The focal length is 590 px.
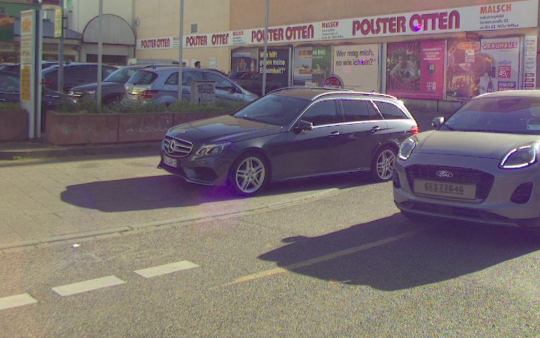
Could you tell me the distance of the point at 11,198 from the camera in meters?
7.75

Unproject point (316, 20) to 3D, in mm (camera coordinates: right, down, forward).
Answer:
(2643, -8091, 32988)

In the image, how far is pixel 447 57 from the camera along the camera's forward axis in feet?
82.2

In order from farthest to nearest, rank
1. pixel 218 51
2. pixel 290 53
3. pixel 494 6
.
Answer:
pixel 218 51 > pixel 290 53 > pixel 494 6

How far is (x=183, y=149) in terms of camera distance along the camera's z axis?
28.9 ft

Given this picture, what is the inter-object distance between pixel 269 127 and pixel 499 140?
369cm

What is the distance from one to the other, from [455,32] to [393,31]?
3731mm

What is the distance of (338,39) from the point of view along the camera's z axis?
104ft

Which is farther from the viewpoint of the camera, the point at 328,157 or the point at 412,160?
the point at 328,157

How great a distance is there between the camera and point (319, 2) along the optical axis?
107ft

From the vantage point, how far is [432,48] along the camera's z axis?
25793mm

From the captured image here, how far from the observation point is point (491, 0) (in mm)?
23096

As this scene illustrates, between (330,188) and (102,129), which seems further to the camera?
(102,129)

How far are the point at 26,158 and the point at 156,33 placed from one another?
45.6 metres

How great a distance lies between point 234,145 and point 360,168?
8.72 ft

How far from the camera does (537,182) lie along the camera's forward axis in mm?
5686

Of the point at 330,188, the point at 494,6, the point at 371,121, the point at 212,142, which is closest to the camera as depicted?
the point at 212,142

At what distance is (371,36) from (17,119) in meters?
21.2

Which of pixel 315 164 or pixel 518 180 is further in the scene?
pixel 315 164

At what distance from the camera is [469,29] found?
20.5 m

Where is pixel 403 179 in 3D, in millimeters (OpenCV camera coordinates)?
(1520, 111, 6745)

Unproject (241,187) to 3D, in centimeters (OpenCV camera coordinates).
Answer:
(-41, 24, 853)

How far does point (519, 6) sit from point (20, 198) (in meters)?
20.2
